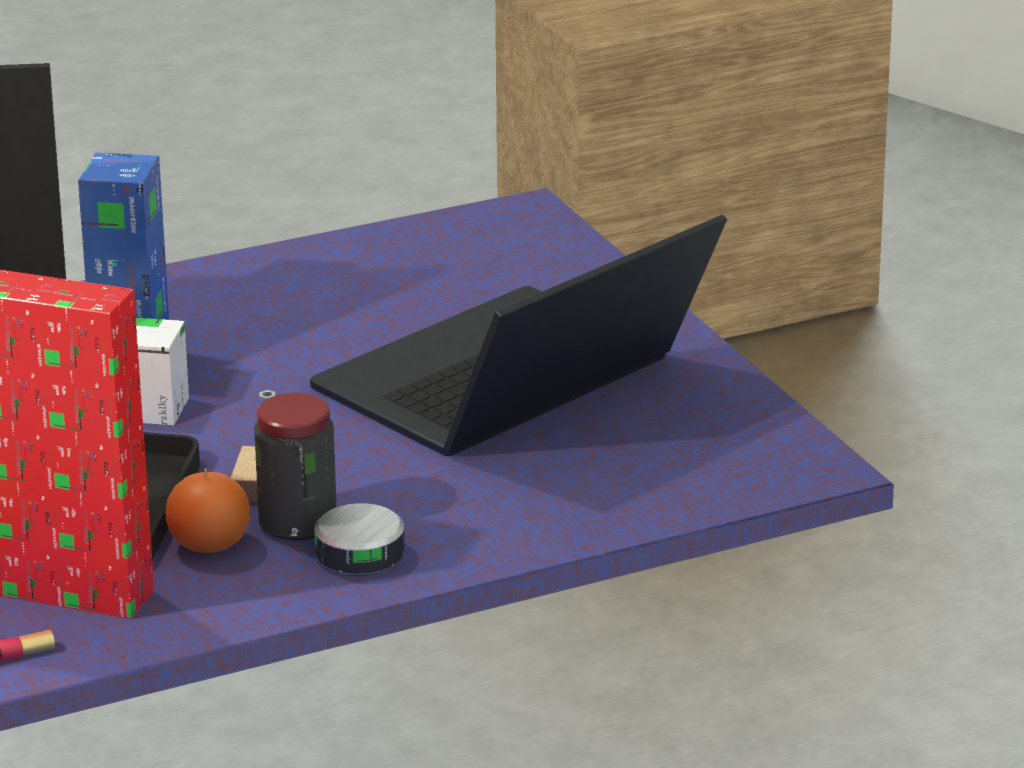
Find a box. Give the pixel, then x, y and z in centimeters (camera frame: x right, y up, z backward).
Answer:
(125, 228), at (-39.6, 15.9, -343.2)

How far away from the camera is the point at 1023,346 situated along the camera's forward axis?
504.5 centimetres

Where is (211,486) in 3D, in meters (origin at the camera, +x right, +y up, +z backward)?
(-0.283, -0.097, -3.162)

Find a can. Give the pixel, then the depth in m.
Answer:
(359, 539), 3.145 m

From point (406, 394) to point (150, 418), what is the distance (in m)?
0.263

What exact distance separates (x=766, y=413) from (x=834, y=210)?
166.2 centimetres

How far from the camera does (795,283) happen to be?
5083 millimetres

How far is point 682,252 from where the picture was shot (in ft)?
11.140

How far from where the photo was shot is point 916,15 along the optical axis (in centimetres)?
582.1

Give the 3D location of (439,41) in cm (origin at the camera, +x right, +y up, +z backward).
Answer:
(-13.3, 62.9, -615.9)

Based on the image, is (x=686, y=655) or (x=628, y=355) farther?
(x=686, y=655)

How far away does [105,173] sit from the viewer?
3.428 m

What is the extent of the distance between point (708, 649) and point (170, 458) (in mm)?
1141

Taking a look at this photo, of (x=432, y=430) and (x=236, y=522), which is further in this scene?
(x=432, y=430)

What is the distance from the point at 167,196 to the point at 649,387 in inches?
86.94

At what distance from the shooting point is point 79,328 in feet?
9.715

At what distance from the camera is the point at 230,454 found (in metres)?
3.368

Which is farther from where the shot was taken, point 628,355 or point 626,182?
point 626,182

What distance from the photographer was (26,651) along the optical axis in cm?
302.5
